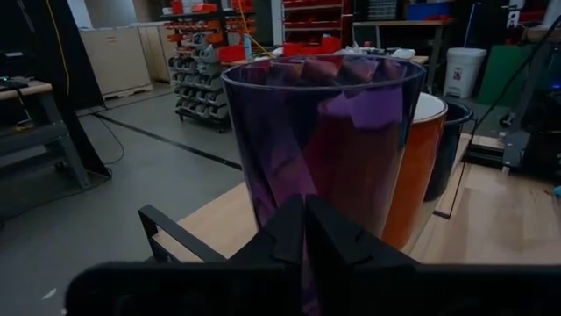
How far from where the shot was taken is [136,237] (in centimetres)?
162.4

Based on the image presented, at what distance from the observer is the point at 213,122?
3.022 metres

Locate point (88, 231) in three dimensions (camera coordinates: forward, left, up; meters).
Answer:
(1.687, 1.161, -0.425)

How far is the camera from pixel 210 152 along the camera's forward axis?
2.585 metres

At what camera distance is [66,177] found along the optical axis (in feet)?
7.526

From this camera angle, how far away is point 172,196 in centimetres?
197.7

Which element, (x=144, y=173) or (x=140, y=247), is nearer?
(x=140, y=247)

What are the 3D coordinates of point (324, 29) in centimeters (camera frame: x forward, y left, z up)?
(364.0, -54.7, 168.7)

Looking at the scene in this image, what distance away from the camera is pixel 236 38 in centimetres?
284.1

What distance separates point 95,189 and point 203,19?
73.53 inches

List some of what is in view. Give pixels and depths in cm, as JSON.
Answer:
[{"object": "tumbler", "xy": [316, 140], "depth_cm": 10.5}]

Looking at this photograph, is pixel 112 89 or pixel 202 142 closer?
pixel 202 142

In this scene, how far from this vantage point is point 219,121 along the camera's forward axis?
2960 mm

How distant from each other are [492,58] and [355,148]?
160.71 inches

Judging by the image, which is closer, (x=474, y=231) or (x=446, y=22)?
(x=474, y=231)

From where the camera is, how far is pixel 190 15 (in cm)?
280.9

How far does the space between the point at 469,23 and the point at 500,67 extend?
0.730 metres

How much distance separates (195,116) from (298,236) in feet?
10.900
